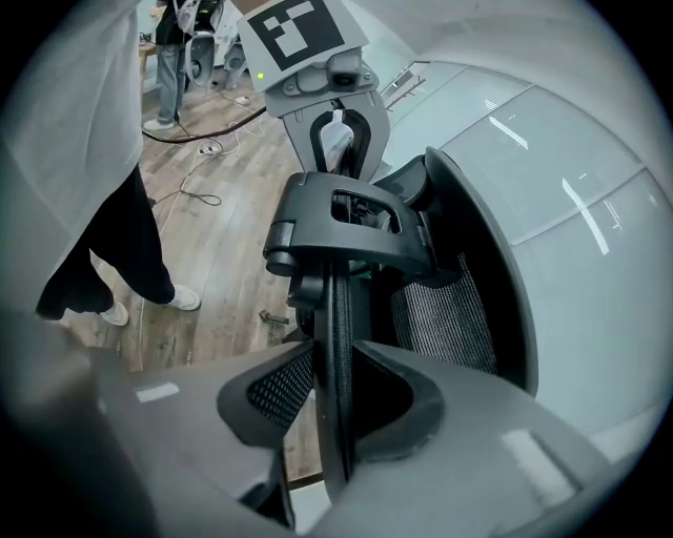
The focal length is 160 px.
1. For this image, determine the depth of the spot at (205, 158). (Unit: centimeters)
Somewhere near 100 centimeters.
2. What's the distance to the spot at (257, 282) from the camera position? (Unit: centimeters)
Close to 101 centimeters.
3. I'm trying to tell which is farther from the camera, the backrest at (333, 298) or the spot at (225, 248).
The spot at (225, 248) is more distant.
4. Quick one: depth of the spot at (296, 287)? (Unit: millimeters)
109 millimeters from the camera.
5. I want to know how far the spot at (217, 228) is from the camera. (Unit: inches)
About 37 inches.
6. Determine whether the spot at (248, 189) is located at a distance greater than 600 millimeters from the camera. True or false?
true
